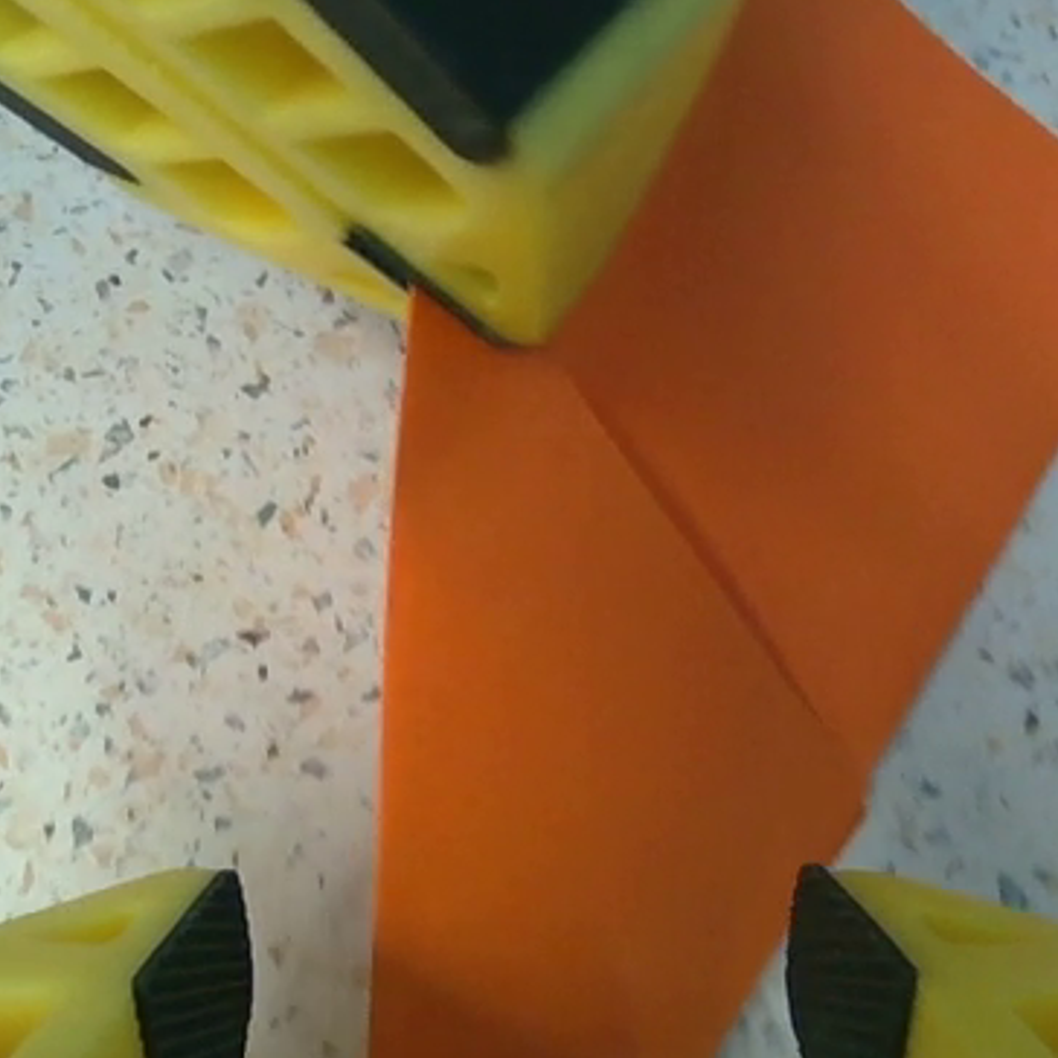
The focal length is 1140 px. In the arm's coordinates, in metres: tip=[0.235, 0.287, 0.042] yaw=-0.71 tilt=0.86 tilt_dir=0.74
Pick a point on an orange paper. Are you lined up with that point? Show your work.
Orange paper: at (704, 530)
Spot straight below the gripper: (487, 938)
Error right in the image ≈ 0.027 m
Error up in the image ≈ 0.045 m
Image right, in the arm's axes = (cos(yaw), sin(yaw)) = (cos(-0.71), sin(-0.71)) = (0.758, -0.652)
Image up, in the arm's axes = (-sin(yaw), cos(yaw)) = (0.652, 0.758)
Move = error right · image right + error up · image up = 0.027 · (0.758, -0.652) + 0.045 · (0.652, 0.758) = (0.050, 0.017) m
New position = tip + move = (0.235, 0.287) + (0.050, 0.017) = (0.285, 0.304) m
Distance to move = √(0.050² + 0.017²) = 0.053 m
Lined up (within 0.02 m)? 0.053 ≥ 0.02, so no
